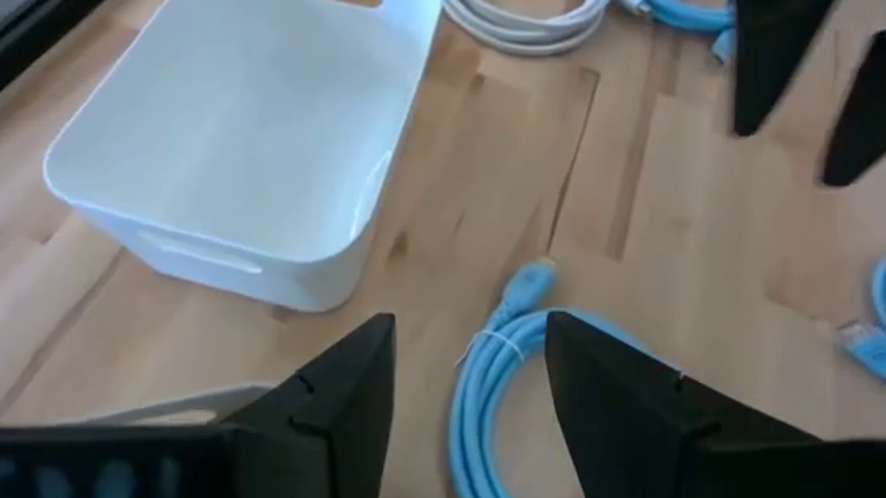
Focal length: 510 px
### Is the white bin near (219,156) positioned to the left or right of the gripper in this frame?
left

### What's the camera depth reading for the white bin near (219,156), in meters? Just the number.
0.318

